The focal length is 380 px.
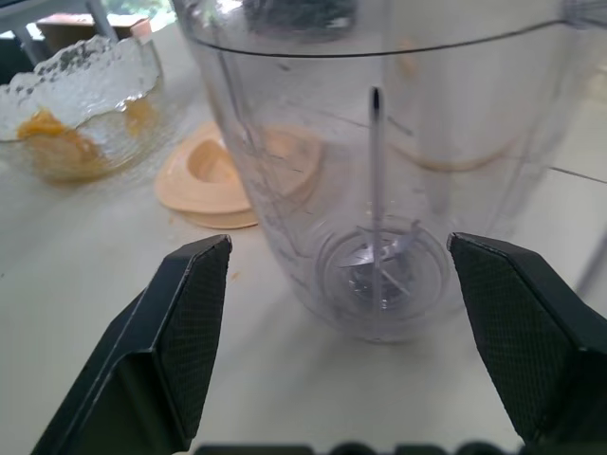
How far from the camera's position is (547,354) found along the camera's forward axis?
6.3cm

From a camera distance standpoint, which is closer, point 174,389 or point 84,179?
point 174,389

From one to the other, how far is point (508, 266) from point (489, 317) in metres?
0.014

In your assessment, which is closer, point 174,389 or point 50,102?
point 174,389

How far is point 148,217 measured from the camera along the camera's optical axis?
308 millimetres

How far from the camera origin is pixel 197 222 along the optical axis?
0.947ft

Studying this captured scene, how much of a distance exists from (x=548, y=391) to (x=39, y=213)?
0.390 meters

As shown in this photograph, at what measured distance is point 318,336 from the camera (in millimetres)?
202

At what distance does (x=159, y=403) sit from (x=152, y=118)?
35.5 cm

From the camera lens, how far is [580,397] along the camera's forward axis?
58 mm

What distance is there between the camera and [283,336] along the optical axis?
0.206 meters

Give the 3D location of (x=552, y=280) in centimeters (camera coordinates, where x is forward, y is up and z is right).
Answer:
(6.9, -1.0, 4.7)

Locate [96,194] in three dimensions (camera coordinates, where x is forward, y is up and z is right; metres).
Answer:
(0.340, 0.030, -0.188)

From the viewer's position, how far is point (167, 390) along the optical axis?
0.060 m

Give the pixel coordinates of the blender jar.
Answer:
(313, 142)

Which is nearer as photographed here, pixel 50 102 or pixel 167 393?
pixel 167 393

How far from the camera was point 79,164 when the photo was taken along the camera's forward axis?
13.27 inches

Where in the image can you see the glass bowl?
(85, 89)

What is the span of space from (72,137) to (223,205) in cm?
14.8
